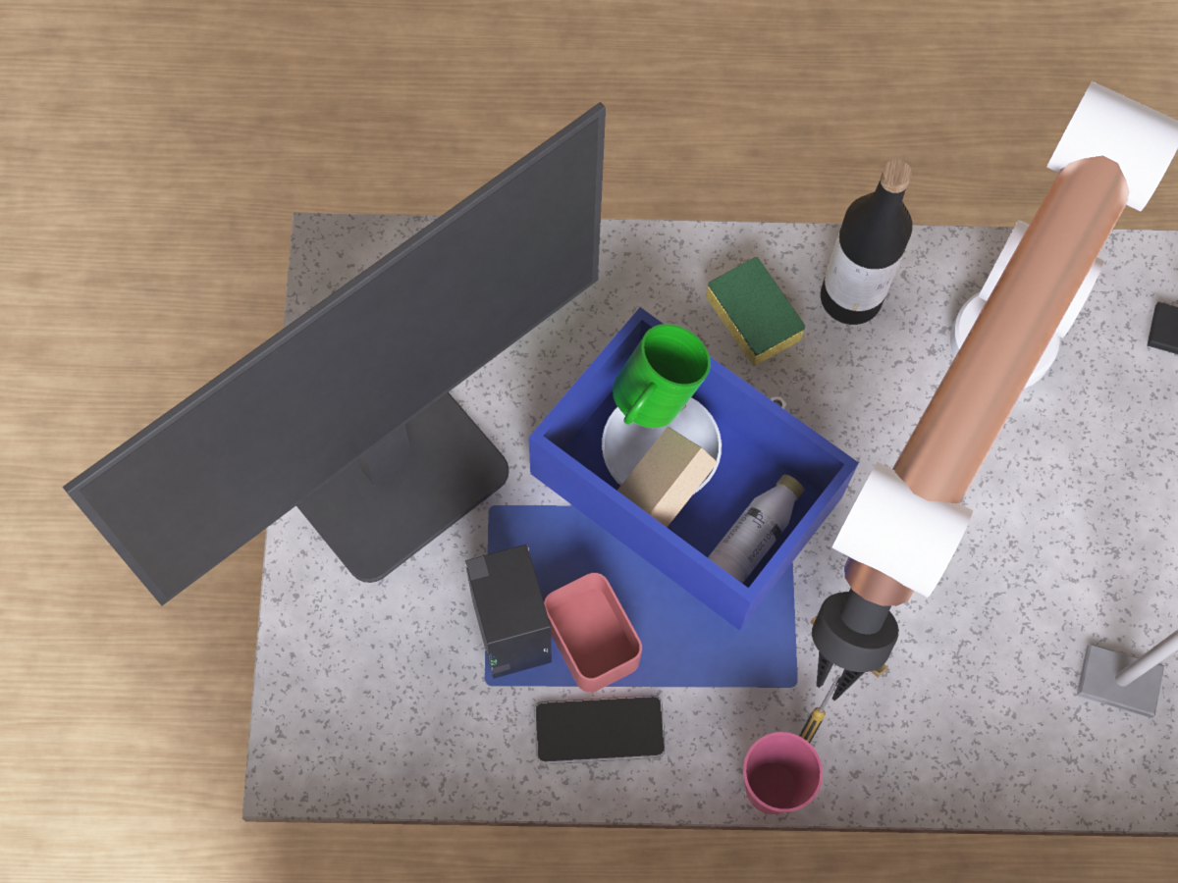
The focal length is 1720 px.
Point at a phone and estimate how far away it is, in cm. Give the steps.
Position in the image: (599, 729)
Opposite edges: (535, 733), (664, 726)
Size in pixels = sqrt((664 - 535)^2 + (733 - 726)^2) = 129 px
Actual size ≈ 14.0 cm
Depth = focal length * actual size / size in pixels = 1720 * 14.0 / 129 = 186.7 cm
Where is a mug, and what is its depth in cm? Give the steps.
Position in the image: (653, 390)
Opposite edges: (630, 358), (689, 398)
Size in pixels = sqrt((689 - 630)^2 + (398 - 358)^2) = 71 px
Actual size ≈ 7.7 cm
Depth = focal length * actual size / size in pixels = 1720 * 7.7 / 71 = 186.5 cm
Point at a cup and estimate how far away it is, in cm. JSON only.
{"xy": [781, 773], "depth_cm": 186.4}
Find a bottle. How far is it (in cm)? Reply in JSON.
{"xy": [757, 529], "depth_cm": 191.0}
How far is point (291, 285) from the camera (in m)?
2.064
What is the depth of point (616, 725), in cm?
187.5
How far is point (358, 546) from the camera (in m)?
1.940
